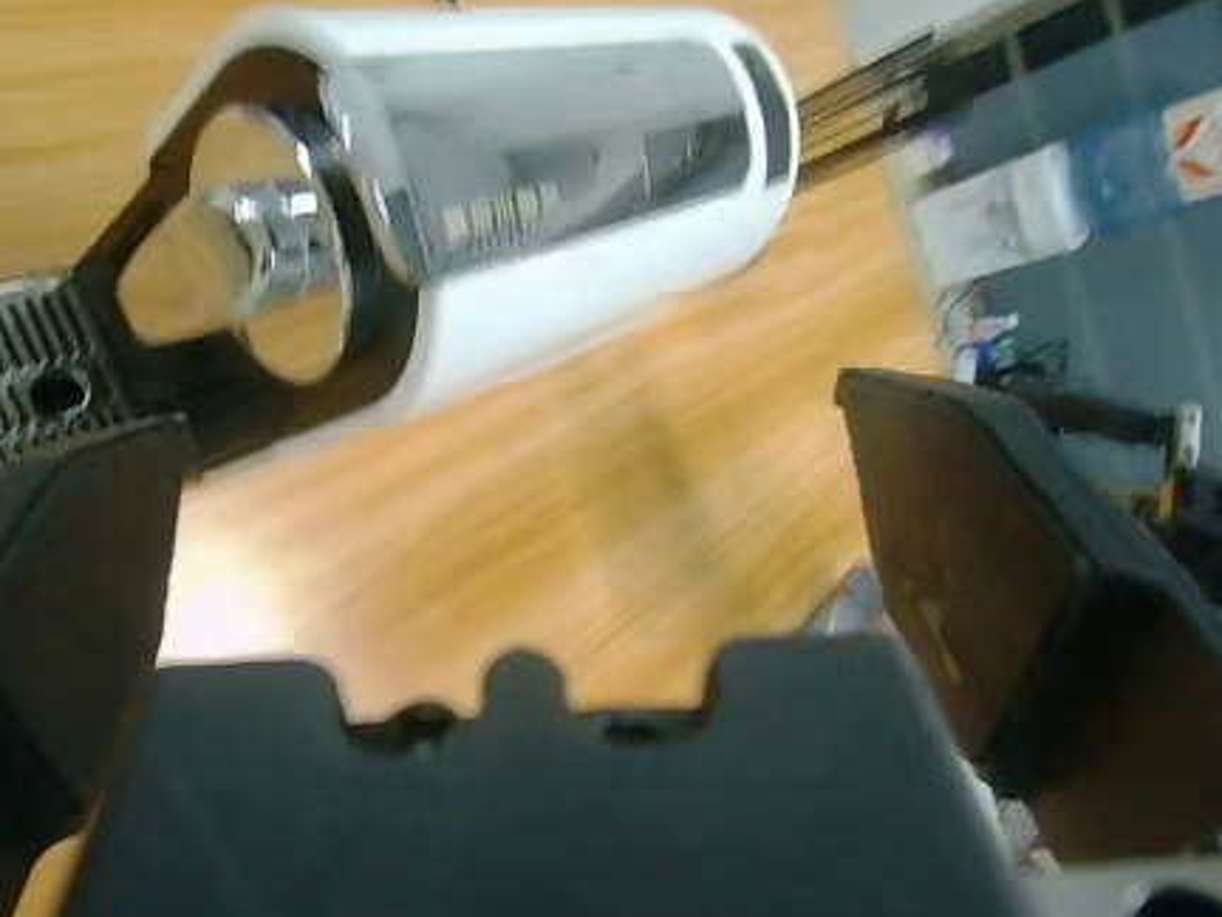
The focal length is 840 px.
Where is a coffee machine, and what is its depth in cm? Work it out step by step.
Pixel: (397, 213)
Edges: (262, 9), (390, 420)
Span in pixels = sqrt((390 - 262)^2 + (420 - 9)^2) = 430 px
Actual span ≈ 10.2 cm
Distance from the camera = focal length * actual span / span in pixels = 840 * 10.2 / 430 = 19.9 cm
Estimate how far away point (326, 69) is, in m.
0.187
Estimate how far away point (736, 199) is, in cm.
27.7
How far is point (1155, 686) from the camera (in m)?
0.070
